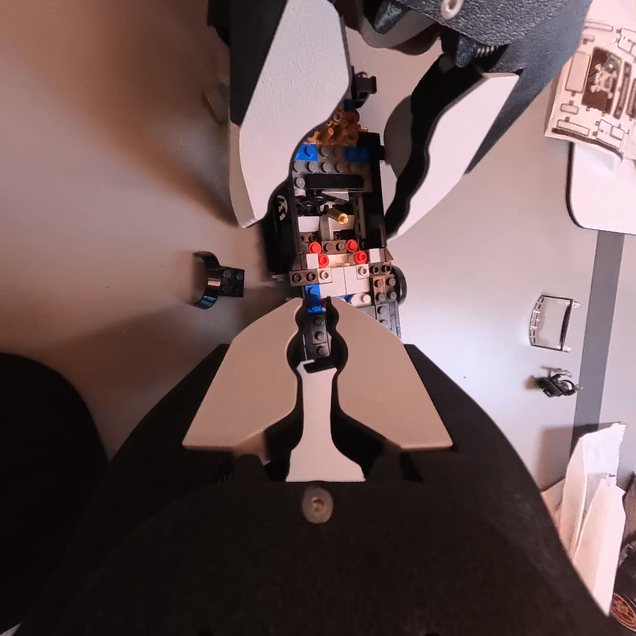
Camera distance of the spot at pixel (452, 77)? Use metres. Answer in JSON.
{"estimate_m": 0.100}
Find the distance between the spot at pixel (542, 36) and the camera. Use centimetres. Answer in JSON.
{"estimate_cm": 8.6}
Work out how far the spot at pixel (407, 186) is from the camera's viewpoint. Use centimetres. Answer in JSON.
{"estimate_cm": 13.3}
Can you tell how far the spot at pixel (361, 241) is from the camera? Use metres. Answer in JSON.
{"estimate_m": 0.159}
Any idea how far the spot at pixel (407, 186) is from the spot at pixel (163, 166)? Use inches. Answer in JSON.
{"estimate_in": 4.9}
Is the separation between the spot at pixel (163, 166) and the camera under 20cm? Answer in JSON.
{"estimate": true}
